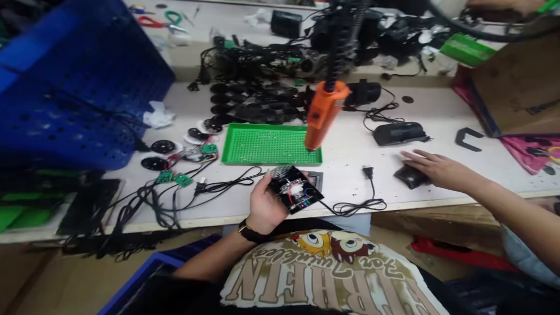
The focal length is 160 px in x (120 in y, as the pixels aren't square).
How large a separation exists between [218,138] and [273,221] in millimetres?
330

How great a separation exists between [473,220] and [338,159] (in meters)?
0.453

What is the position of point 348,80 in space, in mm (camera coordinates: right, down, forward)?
(253, -374, 568)

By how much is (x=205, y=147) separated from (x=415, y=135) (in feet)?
1.848

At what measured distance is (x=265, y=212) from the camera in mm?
286

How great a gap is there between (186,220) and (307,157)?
335 millimetres

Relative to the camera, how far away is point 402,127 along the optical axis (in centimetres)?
37.7

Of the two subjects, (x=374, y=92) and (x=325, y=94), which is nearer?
(x=325, y=94)

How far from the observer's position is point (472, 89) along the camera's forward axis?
0.477 meters

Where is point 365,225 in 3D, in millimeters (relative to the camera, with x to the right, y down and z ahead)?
(256, 270, 427)

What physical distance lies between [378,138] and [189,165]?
0.517 meters

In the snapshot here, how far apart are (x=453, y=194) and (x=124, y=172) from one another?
2.752 ft

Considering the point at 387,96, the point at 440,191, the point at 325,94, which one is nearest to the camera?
the point at 325,94

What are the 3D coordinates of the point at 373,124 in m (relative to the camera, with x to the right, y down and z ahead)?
(0.297, -0.139, 0.473)

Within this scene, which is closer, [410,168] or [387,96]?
[410,168]

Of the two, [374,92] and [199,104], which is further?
[199,104]

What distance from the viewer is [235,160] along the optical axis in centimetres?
43.7

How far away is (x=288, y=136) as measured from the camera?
18.02 inches

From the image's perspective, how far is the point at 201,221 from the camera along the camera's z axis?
1.239ft

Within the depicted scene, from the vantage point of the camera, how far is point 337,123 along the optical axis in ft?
1.567

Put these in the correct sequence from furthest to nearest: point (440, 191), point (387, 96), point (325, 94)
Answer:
point (387, 96), point (440, 191), point (325, 94)

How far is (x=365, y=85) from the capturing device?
1.368ft

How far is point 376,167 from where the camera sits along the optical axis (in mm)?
410
